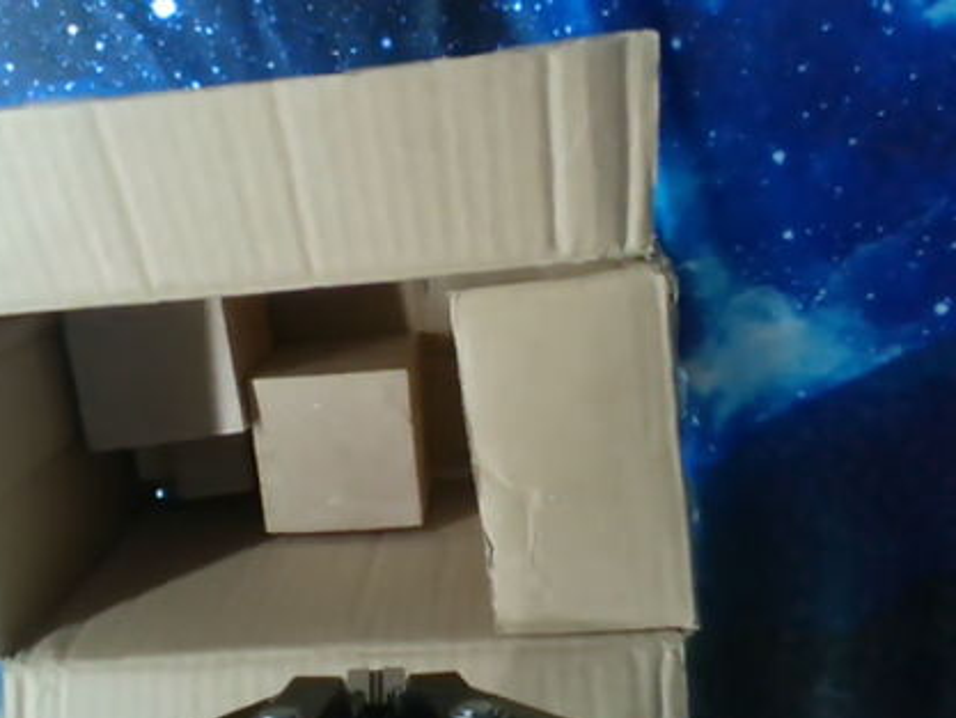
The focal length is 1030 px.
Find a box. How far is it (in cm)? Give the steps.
Location: (338, 397)
Edges: (255, 442), (421, 430)
Size in the image = √((421 - 255)² + (442 - 430)²) = 166 px
Physical size ≈ 6.0 cm
Distance = focal length · physical size / size in the image = 1030 · 6.0 / 166 = 37.2 cm
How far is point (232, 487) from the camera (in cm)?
39.7
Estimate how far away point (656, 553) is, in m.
0.28
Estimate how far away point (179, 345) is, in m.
0.36
